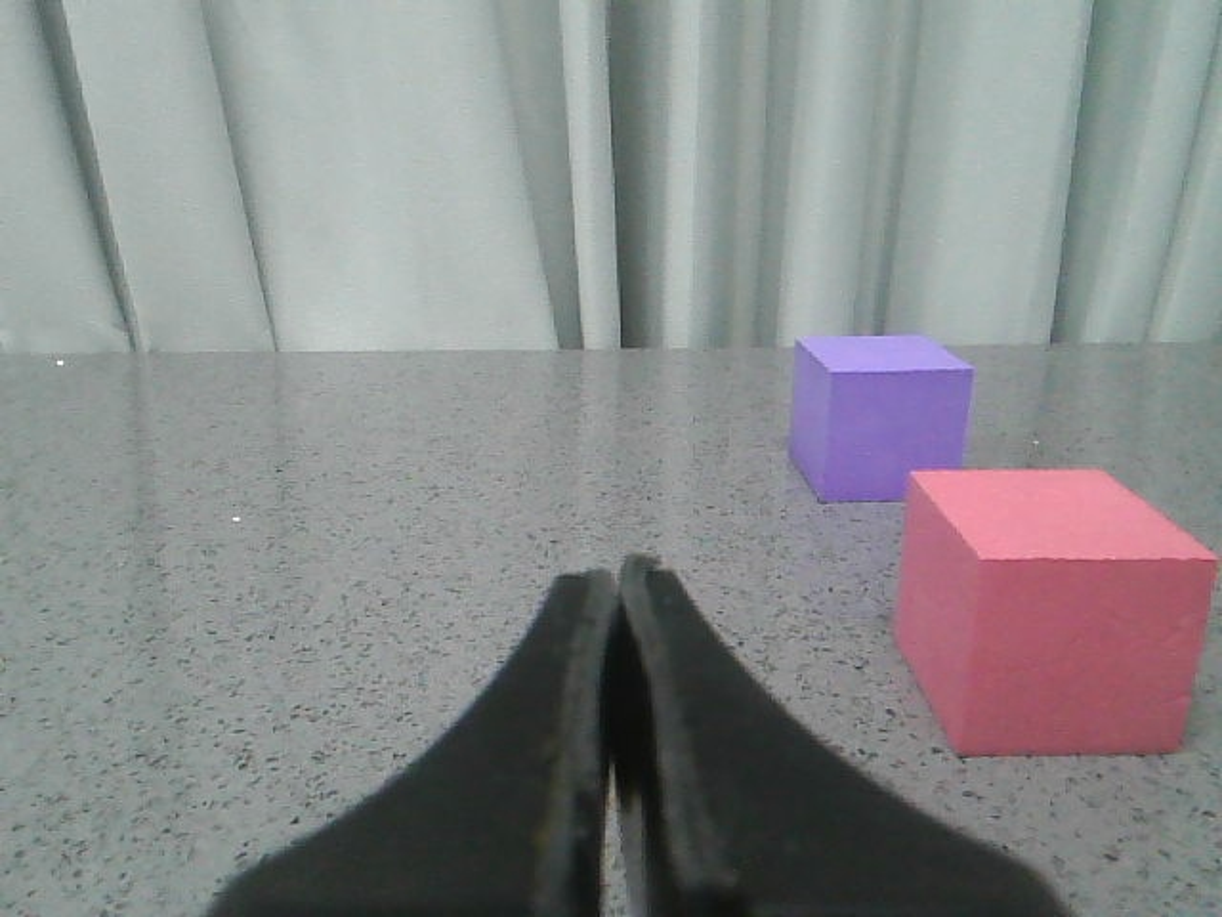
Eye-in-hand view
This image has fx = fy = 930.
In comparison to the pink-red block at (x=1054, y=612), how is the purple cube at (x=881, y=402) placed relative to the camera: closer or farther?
Farther.
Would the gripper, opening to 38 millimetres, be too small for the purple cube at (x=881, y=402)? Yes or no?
Yes.
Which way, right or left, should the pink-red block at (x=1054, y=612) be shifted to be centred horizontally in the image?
Left.
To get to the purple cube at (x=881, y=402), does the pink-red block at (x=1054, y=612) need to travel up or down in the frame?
Up.
